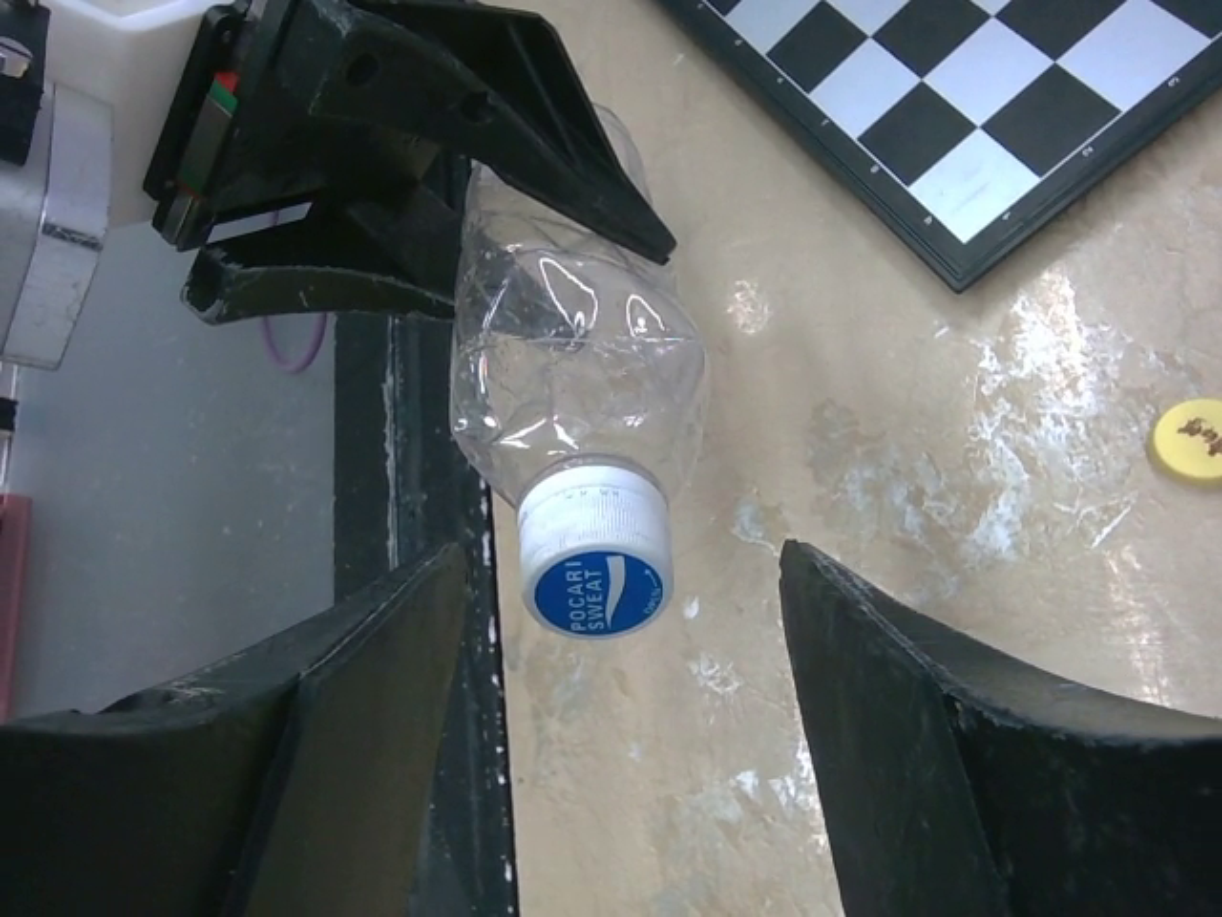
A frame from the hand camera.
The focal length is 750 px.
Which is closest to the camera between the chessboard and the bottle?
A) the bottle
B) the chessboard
A) the bottle
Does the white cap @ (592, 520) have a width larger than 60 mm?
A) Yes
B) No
B) No
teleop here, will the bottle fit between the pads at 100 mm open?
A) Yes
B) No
A) Yes
